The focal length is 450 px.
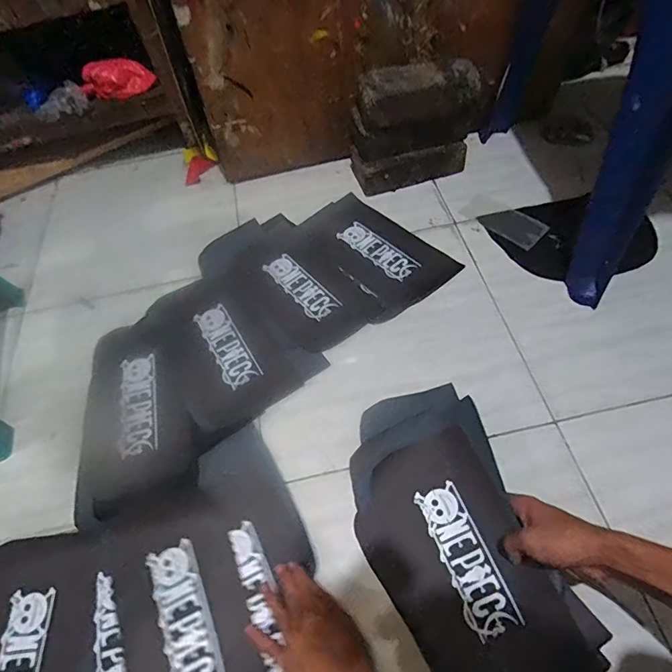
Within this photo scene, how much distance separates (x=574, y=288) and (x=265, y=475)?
54.8 cm

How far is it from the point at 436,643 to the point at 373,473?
7.56 inches

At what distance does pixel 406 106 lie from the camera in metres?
0.788

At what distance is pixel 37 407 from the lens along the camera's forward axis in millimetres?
681

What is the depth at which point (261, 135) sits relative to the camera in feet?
2.785

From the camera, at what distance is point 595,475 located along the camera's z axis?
562mm

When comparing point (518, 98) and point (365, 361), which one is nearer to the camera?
point (365, 361)

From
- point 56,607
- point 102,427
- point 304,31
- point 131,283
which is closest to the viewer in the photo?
point 56,607

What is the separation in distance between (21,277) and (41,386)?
0.818 ft

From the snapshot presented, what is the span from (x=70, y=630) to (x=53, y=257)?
62.5cm

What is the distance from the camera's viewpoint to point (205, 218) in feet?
2.864

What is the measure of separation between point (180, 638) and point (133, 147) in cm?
89.2

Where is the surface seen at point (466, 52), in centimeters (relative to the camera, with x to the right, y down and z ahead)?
(24.3, -52.9, 83.3)

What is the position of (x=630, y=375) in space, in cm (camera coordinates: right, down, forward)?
(41.8, 5.6, 63.2)

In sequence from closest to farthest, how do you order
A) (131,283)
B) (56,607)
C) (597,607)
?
(597,607) → (56,607) → (131,283)

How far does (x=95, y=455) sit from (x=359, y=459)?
0.371 metres

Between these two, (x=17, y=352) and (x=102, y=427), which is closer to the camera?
(x=102, y=427)

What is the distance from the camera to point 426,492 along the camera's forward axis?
561 mm

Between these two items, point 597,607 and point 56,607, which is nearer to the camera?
point 597,607

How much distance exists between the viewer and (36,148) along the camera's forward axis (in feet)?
2.938

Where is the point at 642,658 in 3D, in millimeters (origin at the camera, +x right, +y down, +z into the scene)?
(310, 326, 451)

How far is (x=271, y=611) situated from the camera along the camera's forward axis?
49.9cm

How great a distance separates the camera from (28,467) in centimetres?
62.7
